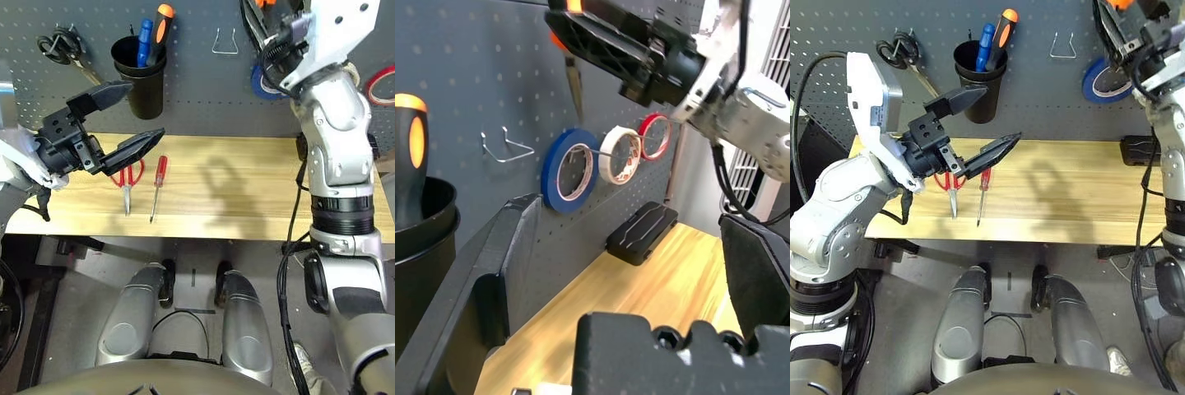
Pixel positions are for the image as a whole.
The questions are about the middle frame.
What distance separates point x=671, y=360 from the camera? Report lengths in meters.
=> approx. 0.057 meters
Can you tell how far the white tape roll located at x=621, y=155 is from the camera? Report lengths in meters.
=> approx. 0.563 meters
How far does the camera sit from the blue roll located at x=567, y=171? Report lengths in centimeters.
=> approx. 44.9 centimeters
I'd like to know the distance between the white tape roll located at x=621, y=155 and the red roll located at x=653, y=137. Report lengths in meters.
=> approx. 0.140 meters
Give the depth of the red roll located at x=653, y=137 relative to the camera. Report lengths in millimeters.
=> approx. 670 millimeters
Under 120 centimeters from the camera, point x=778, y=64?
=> yes
